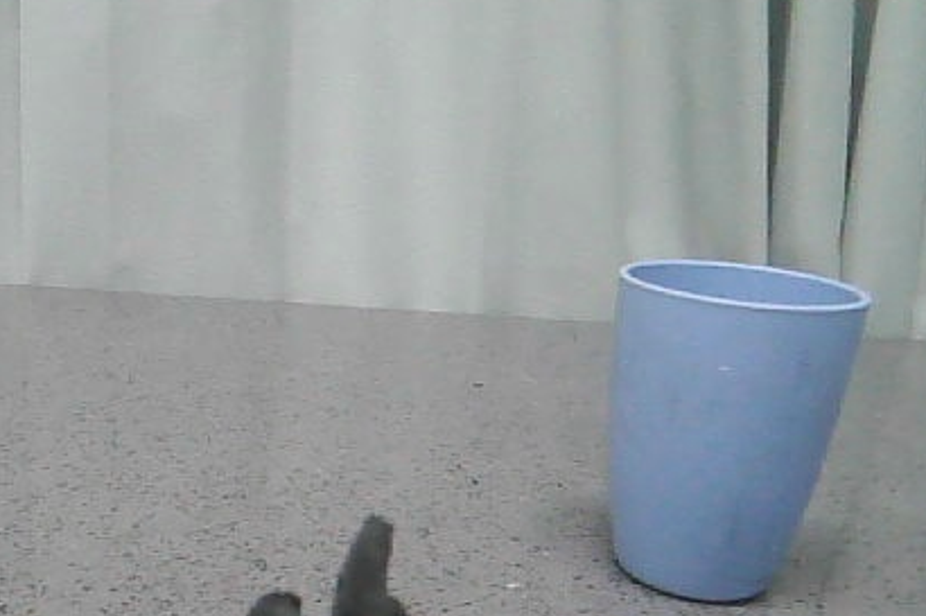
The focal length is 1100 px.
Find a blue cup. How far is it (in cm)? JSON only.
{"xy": [728, 429], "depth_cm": 34.8}
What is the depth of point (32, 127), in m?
0.743
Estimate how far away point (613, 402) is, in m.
0.384
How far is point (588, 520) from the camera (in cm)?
44.3
